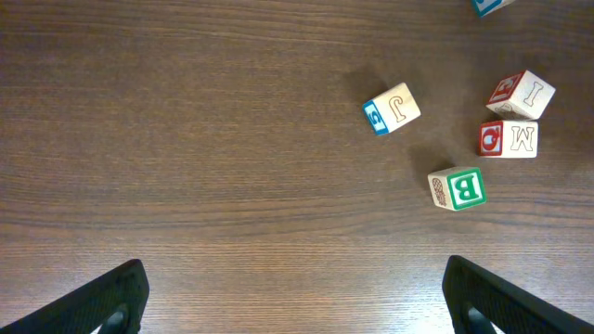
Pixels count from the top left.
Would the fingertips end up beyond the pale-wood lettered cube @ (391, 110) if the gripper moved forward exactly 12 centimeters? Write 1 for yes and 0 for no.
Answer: 0
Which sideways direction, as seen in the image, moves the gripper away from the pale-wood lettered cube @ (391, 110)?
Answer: left
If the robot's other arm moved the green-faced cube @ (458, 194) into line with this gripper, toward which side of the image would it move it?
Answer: left
